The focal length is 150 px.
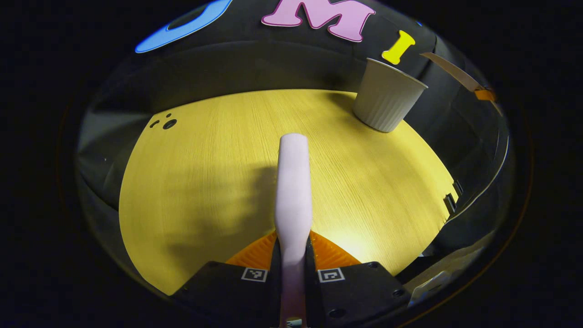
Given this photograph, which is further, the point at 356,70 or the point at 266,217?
the point at 356,70

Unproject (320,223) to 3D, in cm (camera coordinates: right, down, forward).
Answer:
(4.9, 10.5, 21.8)

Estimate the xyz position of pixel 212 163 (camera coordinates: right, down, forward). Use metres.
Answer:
(-0.158, -0.008, 0.261)

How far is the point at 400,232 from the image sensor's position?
0.208 m

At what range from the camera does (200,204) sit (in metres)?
0.210

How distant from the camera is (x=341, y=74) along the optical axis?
0.411 m

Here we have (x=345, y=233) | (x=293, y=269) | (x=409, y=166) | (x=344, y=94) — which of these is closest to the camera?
(x=293, y=269)

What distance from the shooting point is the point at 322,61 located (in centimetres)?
34.6

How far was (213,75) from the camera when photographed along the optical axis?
303mm

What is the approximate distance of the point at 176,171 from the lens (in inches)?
9.34

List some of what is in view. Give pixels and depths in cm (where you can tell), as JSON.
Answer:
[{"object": "pale lilac small broom", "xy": [294, 182], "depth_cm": 12.7}, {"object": "dustpan", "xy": [457, 73]}, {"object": "yellow desktop", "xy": [205, 182], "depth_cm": 23.6}, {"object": "dark bracket", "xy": [451, 202]}, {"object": "ribbed white garbage bin", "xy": [387, 98], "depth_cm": 27.0}, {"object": "thin cable", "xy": [487, 187]}]

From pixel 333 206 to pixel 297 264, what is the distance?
0.530ft

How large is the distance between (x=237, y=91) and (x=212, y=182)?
359 millimetres

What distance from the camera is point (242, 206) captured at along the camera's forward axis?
0.221 meters

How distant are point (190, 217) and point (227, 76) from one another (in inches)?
16.82

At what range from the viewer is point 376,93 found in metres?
0.284

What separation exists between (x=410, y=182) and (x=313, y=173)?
0.884 ft

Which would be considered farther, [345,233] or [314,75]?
[314,75]
